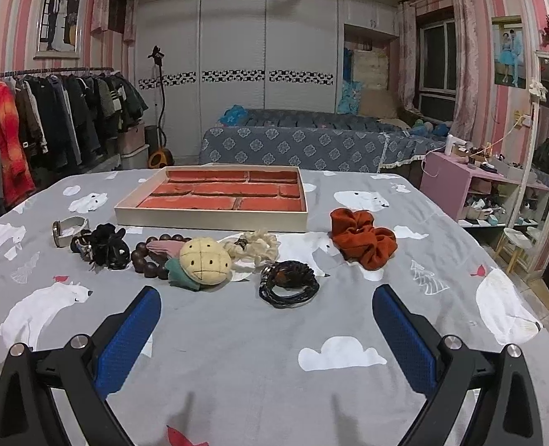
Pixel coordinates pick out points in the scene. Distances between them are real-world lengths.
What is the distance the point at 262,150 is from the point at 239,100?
6.841 ft

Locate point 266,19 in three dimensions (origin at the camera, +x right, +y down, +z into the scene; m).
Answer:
(-0.073, -2.778, 2.710)

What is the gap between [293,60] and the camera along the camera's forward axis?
3.03 m

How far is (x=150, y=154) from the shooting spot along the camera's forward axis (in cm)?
311.7

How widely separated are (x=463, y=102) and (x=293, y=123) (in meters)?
1.94

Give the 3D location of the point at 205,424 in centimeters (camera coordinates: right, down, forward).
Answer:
(-4.9, 14.9, 14.1)

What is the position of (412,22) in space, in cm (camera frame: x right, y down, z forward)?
(187.4, -262.6, 224.6)

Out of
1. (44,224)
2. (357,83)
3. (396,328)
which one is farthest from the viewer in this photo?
(357,83)

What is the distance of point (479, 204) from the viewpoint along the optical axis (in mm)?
1466

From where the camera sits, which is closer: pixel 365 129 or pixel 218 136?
pixel 218 136

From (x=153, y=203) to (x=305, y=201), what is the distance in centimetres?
29.9

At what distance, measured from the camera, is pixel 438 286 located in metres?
0.27

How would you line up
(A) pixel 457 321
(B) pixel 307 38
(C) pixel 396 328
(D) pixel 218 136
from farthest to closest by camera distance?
(B) pixel 307 38, (D) pixel 218 136, (A) pixel 457 321, (C) pixel 396 328

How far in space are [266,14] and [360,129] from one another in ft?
6.83

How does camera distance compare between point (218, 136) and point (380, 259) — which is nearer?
point (380, 259)

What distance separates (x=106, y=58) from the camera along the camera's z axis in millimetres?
2205

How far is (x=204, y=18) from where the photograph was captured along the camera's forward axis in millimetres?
2641

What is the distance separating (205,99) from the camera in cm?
323.9

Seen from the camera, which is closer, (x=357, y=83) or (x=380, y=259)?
(x=380, y=259)

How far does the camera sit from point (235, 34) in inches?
110.52

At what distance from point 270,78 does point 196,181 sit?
10.480ft

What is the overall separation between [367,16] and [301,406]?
4.20 m

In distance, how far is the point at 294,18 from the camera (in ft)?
8.89
